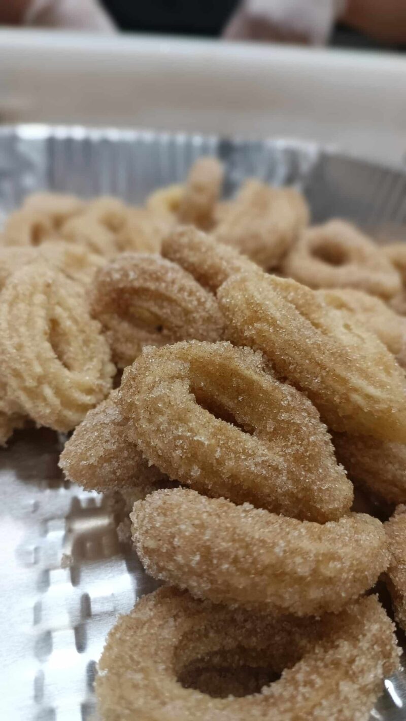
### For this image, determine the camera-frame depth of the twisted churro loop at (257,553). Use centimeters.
18.3

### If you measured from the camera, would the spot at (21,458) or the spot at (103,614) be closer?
spot at (103,614)

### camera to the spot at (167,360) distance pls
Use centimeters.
21.2

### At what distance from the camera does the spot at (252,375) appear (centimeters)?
21.1

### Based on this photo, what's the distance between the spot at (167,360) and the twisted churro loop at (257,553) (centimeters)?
5.8

